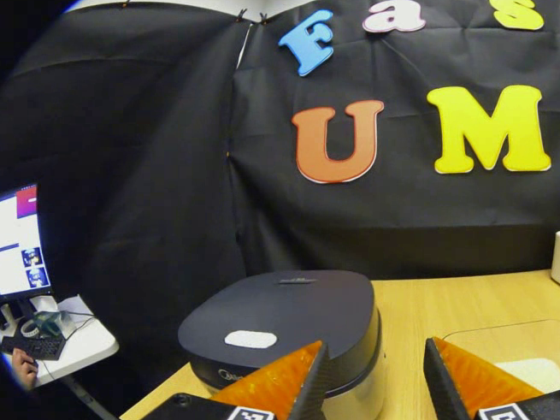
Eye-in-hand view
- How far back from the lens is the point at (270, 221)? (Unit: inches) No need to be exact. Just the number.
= 39
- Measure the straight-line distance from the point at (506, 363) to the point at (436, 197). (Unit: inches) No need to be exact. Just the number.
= 21
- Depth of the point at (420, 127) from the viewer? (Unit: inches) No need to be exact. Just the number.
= 26
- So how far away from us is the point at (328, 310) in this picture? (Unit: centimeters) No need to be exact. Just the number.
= 26
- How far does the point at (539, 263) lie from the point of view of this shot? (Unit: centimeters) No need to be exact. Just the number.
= 49
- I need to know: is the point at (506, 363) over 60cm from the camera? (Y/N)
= N
